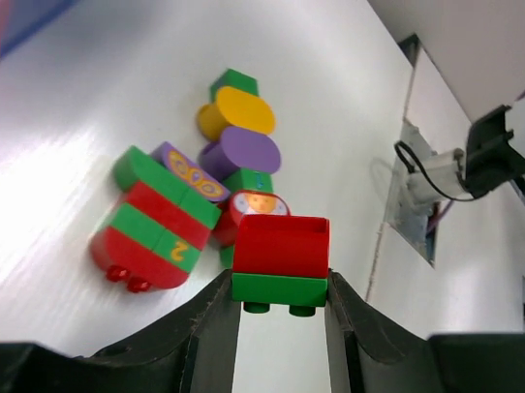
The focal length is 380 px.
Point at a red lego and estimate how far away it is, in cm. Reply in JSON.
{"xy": [277, 246], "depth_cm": 12.8}
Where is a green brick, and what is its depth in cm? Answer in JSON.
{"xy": [251, 287], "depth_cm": 12.7}
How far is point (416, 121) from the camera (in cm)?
62.5
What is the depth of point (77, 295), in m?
0.244
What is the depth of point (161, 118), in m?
0.310
